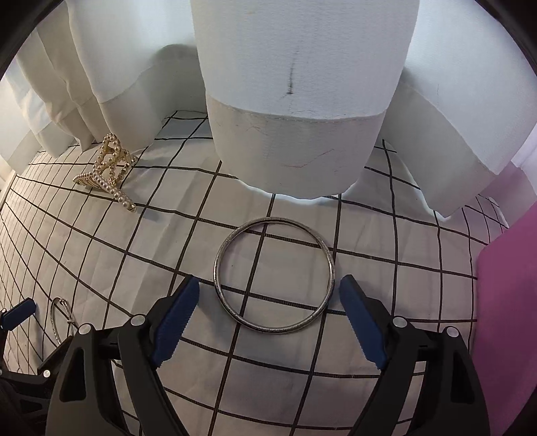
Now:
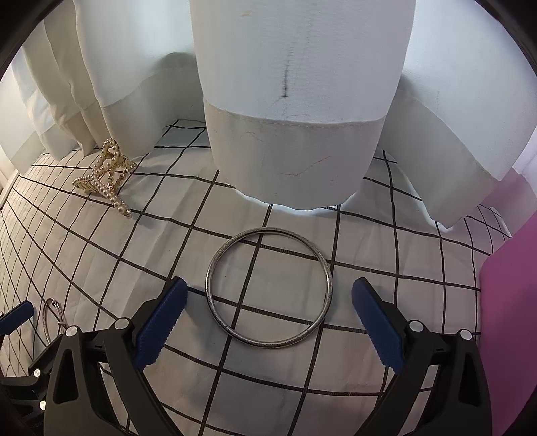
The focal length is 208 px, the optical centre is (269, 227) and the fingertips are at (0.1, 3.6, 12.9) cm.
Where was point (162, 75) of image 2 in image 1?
[160, 67]
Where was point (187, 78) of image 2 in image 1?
[186, 69]
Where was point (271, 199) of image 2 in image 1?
[275, 190]
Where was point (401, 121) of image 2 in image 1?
[401, 112]
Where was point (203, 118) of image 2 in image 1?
[204, 110]
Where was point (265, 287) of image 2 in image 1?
[271, 274]
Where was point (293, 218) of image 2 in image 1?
[296, 207]
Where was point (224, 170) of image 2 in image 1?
[228, 162]
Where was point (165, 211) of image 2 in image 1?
[170, 203]
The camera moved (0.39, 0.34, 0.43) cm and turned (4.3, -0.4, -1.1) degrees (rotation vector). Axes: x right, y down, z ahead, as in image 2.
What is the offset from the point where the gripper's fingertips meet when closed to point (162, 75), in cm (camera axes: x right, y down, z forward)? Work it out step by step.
Match in image 1: (160, 67)
Lens distortion: too large to triangulate
Estimated depth ≈ 15.2 cm
Right of the camera ≈ -11.2 cm
Down from the camera ≈ -15.9 cm
Offset = (right, down, depth) − fingertips = (-11.2, -15.9, 15.2) − (0.1, 3.6, 12.9) = (-11.3, -19.5, 2.3) cm
Between the fingers? no
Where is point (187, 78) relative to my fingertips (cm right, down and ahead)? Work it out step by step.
Match in image 1: (186, 69)
Lens distortion: too large to triangulate
Estimated depth ≈ 15.8 cm
Right of the camera ≈ -8.3 cm
Down from the camera ≈ -15.1 cm
Offset = (right, down, depth) − fingertips = (-8.3, -15.1, 15.8) − (0.1, 3.6, 12.9) = (-8.4, -18.7, 2.9) cm
Between the fingers? no
